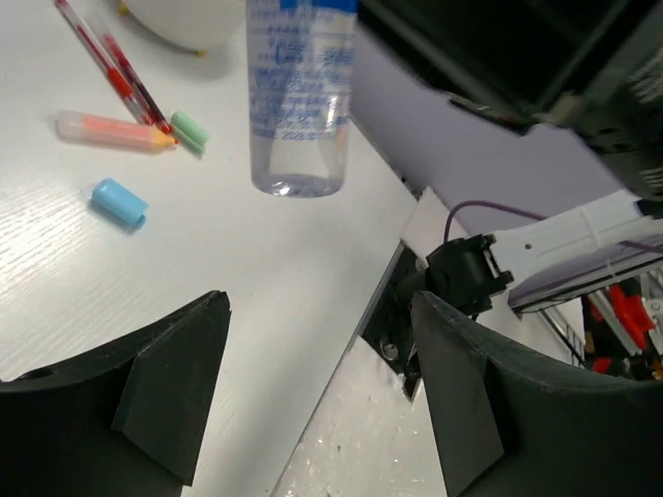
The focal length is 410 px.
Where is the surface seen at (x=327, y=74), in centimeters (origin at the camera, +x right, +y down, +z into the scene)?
(-0.2, -5.2, 11.7)

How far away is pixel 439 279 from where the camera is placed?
1.537 feet

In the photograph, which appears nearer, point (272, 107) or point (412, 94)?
point (272, 107)

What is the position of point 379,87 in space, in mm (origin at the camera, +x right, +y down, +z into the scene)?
(78, -290, 701)

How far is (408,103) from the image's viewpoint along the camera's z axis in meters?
0.696

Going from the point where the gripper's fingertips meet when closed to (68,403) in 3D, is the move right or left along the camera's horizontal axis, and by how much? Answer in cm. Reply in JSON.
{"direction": "left", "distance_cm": 3.5}

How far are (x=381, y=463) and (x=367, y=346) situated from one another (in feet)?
0.410

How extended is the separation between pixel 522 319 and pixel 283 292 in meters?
0.585

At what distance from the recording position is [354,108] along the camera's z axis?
2.417 ft

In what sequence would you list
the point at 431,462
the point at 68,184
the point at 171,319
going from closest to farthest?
1. the point at 171,319
2. the point at 68,184
3. the point at 431,462

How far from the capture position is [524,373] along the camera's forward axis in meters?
0.071

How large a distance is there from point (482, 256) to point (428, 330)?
13.93 inches

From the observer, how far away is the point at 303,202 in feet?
1.676

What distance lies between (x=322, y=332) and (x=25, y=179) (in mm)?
298

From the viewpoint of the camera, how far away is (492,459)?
74 millimetres

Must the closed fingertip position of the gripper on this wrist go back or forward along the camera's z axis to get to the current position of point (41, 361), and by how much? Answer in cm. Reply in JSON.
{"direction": "forward", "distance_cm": 11.4}

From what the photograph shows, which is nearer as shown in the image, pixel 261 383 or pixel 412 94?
pixel 261 383

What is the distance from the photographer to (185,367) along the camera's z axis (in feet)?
0.356

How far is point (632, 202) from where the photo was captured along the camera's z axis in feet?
1.355

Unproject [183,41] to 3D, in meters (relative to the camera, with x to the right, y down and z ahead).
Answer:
(-0.168, -0.238, 0.449)

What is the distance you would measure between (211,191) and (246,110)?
0.485 ft

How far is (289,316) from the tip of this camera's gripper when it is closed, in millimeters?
278

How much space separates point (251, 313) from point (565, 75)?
331mm

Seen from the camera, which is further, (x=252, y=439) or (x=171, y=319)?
(x=252, y=439)

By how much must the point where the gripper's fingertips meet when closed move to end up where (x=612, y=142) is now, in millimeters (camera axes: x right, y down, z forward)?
(120, -62, 16)

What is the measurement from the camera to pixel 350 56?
4.68 inches

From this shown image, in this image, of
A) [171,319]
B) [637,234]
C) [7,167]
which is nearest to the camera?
[171,319]
